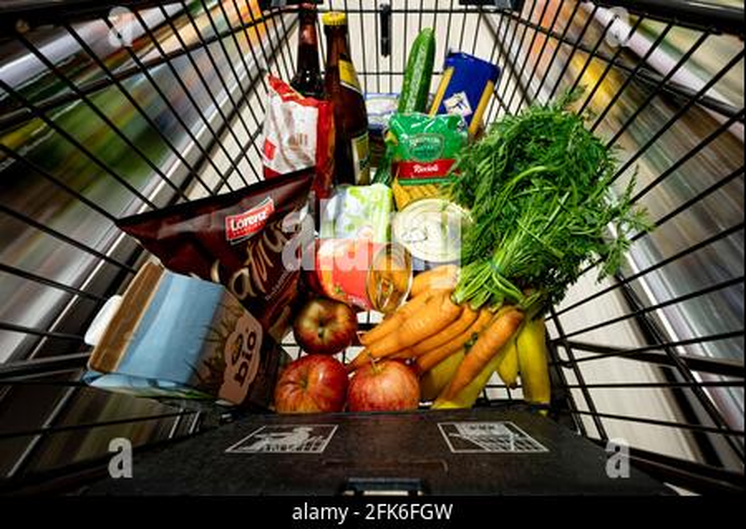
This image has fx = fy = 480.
how wide would u say the green cucumber near (411,90) is
I need it in millimetres.
39
how wide would u say the bunch of carrot near (440,330) is
I need it in millimetres.
144
how far away is the bunch of carrot near (440,330) from the camera in this shot
I need it in millimetres.
535
How long is the brown beer bottle near (345,105) (millimetres)?
238
